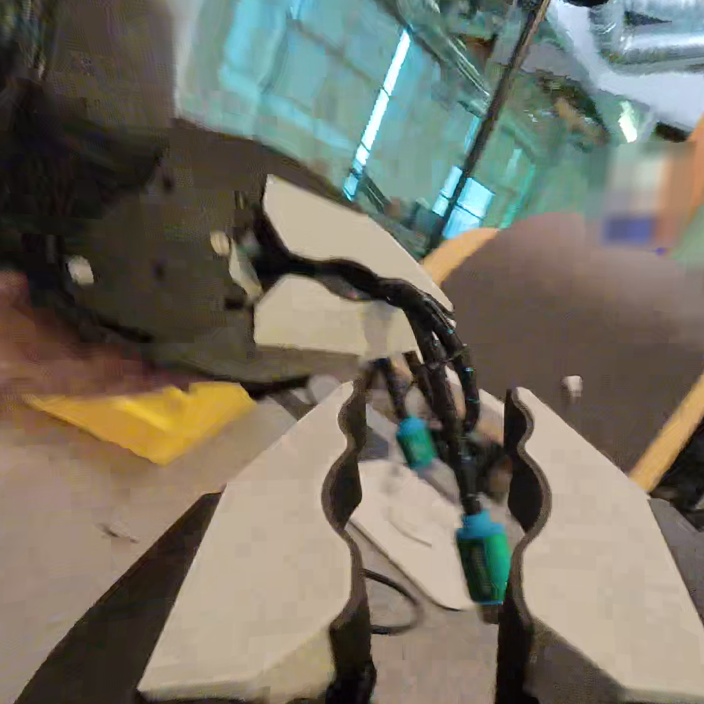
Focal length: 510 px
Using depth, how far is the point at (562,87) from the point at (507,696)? Close to 5.59 m.
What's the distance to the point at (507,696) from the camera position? The point at (507,696) sits about 0.34 m away.
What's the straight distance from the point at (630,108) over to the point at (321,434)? Roughly 5.06 m.
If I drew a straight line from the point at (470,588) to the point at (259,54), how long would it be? It comes to 6.18 m.
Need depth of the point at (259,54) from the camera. Somewhere near 5.63 m.
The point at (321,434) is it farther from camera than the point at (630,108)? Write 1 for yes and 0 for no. 0
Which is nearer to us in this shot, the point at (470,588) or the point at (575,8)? The point at (470,588) is in front.
